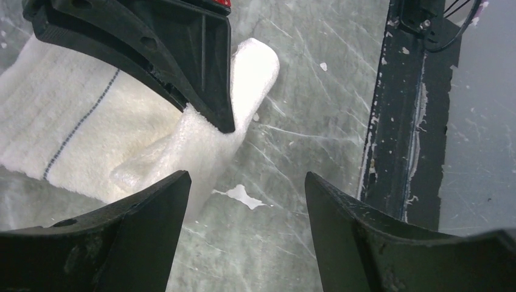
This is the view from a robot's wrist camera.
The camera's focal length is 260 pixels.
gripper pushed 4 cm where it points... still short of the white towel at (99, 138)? yes
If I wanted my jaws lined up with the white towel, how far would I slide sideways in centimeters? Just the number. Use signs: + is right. -11.8
